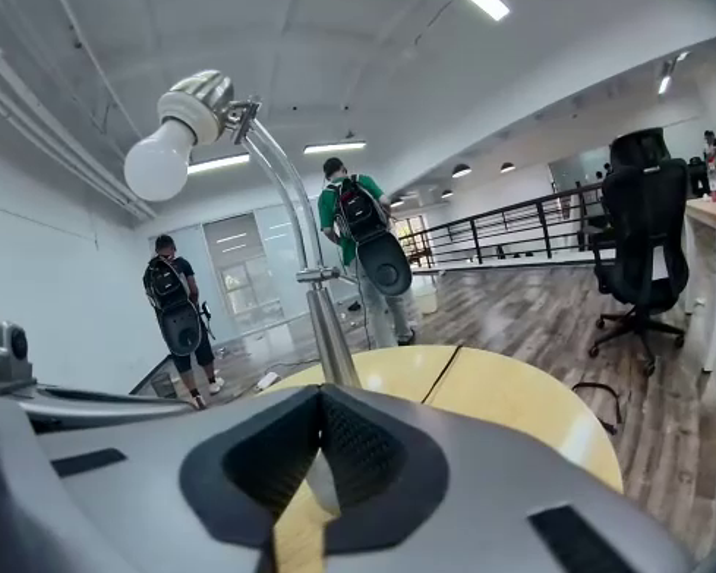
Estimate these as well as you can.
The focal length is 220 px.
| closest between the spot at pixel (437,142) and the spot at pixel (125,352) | the spot at pixel (125,352) |
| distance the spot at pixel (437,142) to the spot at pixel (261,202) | 3.7 m |
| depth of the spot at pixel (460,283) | 3.6 m |
